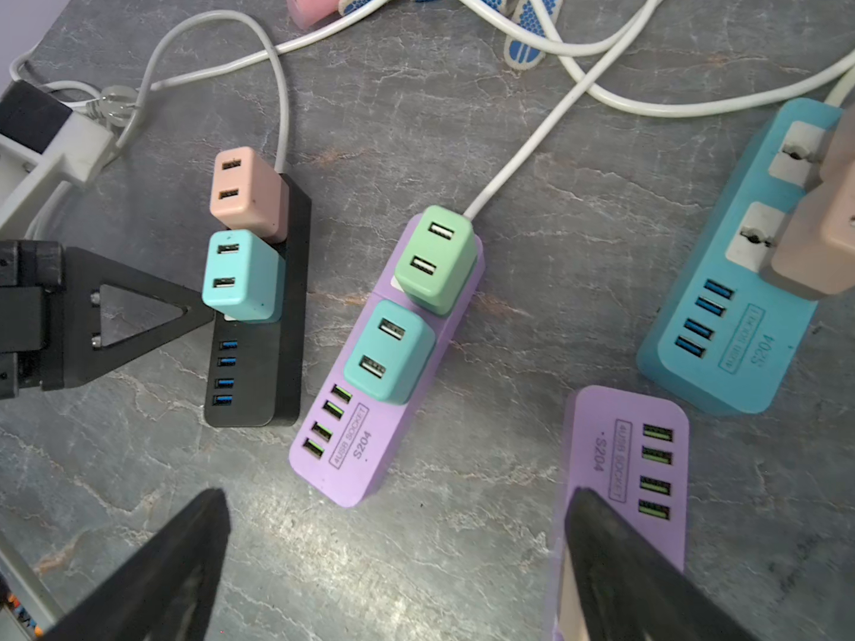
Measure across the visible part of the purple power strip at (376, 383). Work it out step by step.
Actual size: about 15.3 cm
Edges: (321, 491), (462, 219)
Size in pixels = sqrt((462 - 321)^2 + (491 - 219)^2) = 306 px
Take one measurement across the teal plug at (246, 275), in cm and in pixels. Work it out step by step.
Actual size: about 4.5 cm
Edges: (204, 271), (284, 279)
Size in pixels = sqrt((284 - 204)^2 + (279 - 271)^2) = 80 px
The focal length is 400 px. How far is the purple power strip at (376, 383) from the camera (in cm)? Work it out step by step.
Depth = focal length * actual size / size in pixels = 400 * 15.3 / 306 = 20.0 cm
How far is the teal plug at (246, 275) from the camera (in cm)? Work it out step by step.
Depth = focal length * actual size / size in pixels = 400 * 4.5 / 80 = 22.5 cm
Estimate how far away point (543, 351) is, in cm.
23.7
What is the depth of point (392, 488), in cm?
23.6
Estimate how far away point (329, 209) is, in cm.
30.1
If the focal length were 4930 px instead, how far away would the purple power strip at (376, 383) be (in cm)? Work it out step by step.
Depth = focal length * actual size / size in pixels = 4930 * 15.3 / 306 = 246.5 cm
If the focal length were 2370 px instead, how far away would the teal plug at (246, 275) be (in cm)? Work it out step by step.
Depth = focal length * actual size / size in pixels = 2370 * 4.5 / 80 = 133.3 cm
